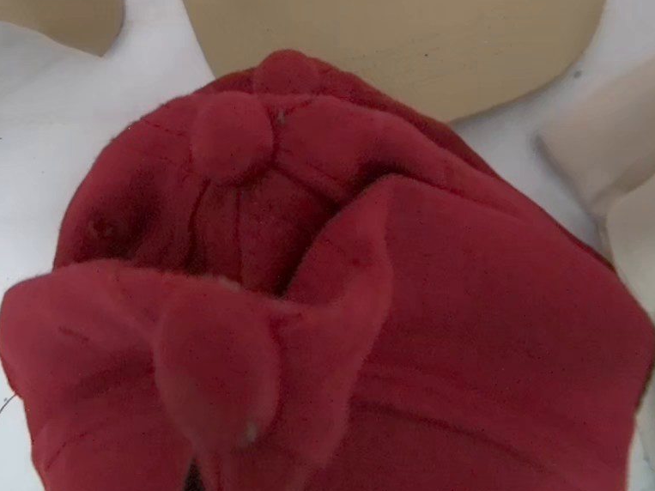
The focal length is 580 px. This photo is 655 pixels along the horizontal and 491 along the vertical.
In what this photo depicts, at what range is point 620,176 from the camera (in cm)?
21.1

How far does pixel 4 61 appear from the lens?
24.4cm

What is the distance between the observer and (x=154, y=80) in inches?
9.43

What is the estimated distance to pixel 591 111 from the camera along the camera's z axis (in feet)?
0.70

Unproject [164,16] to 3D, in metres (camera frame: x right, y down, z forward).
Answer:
(-0.074, -0.096, 0.240)

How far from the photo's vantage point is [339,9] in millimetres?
220

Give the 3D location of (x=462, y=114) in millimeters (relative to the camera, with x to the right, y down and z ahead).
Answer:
(49, -47, 220)

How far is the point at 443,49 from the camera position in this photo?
21.9cm

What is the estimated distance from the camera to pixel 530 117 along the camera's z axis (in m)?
0.23

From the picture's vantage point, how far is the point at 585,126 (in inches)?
8.51

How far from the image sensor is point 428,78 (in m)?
0.22
